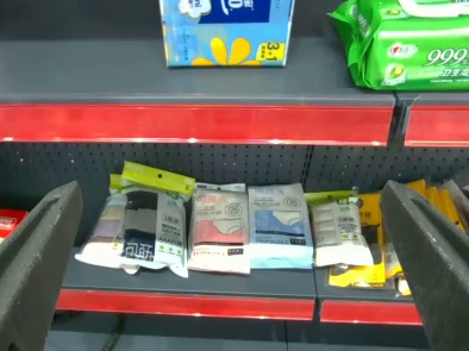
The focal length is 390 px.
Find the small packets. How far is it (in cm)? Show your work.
Pixel: (218, 227)
Edge pixels: (192, 229), (248, 229)
Size in the image = 248 - 192 = 56 px
Actual size: about 11.1 cm
Depth = focal length * actual size / size in the image = 390 * 11.1 / 56 = 77.3 cm
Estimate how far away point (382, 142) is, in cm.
40.1
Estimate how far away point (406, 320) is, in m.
0.73
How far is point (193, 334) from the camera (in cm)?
109.2
